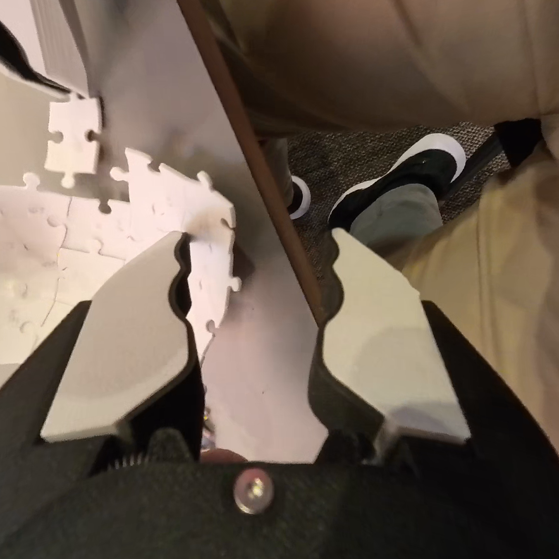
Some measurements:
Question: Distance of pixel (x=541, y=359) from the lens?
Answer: 7.3 inches

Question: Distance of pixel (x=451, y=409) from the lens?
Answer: 2.7 inches

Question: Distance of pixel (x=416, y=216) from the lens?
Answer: 18.8 inches

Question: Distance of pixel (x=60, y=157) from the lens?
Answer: 5.5 inches

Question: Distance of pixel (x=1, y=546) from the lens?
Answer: 1.8 inches

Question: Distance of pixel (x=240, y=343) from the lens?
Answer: 6.5 inches

